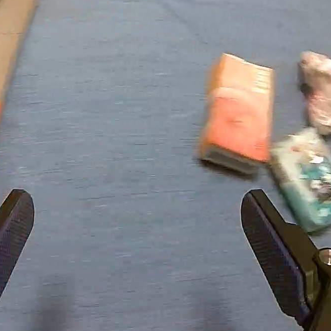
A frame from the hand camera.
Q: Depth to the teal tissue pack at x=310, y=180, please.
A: 22.3 centimetres
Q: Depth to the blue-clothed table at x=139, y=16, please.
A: 30.8 centimetres
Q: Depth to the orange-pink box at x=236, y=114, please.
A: 23.2 centimetres
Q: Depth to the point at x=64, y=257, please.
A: 18.8 centimetres
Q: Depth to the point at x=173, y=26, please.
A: 30.9 centimetres
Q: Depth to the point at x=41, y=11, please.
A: 29.1 centimetres
